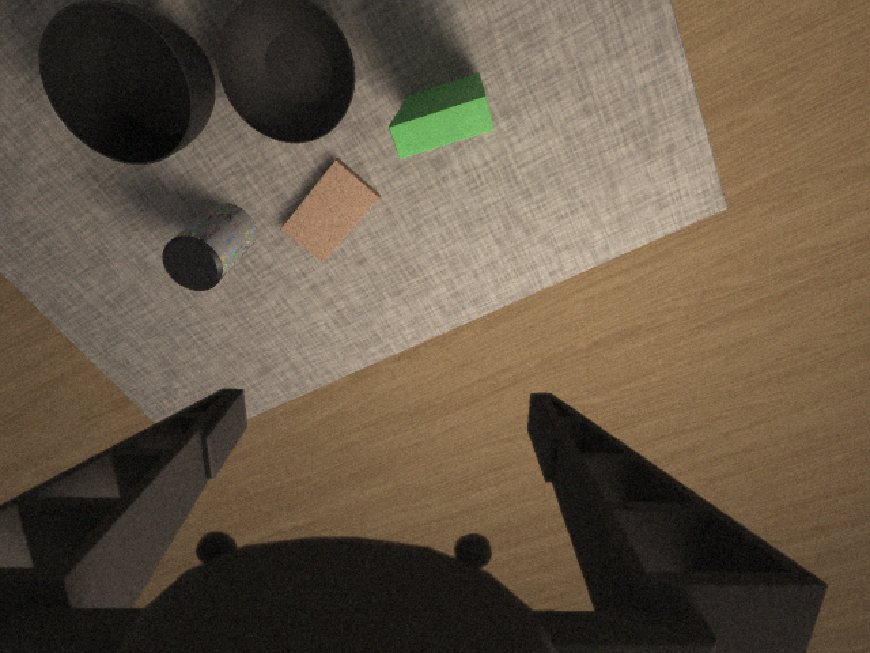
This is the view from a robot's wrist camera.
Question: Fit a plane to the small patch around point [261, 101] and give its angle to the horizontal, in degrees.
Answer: 45

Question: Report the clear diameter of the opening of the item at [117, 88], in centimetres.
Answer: 14.2

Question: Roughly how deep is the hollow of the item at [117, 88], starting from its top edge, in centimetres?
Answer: 8.7

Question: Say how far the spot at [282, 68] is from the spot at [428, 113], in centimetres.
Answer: 24.9

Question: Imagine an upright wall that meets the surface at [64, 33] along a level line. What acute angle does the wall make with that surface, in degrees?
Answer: 3

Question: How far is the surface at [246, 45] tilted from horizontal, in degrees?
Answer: 45

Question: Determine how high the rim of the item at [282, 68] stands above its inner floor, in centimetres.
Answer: 4.9

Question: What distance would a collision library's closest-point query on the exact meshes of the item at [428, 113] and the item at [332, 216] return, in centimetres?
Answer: 9.3

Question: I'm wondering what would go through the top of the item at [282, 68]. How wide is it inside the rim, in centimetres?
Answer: 13.8

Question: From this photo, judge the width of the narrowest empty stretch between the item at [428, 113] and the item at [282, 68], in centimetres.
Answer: 5.2

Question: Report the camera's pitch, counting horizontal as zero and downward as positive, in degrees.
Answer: 59

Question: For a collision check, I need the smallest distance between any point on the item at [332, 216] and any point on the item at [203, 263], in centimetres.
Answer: 3.5

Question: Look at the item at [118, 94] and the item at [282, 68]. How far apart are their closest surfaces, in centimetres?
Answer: 1.5

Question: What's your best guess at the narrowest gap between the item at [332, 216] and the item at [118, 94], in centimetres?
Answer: 13.1

